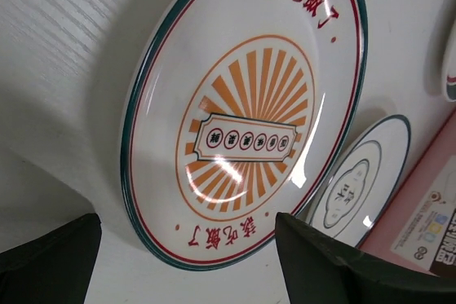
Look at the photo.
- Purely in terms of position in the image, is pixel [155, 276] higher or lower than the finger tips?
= lower
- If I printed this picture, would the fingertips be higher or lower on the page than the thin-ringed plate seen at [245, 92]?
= lower
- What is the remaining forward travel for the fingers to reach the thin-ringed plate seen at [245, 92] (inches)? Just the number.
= 2.5
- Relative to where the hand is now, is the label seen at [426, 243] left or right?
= right
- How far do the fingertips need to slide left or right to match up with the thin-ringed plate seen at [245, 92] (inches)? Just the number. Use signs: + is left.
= -1.2
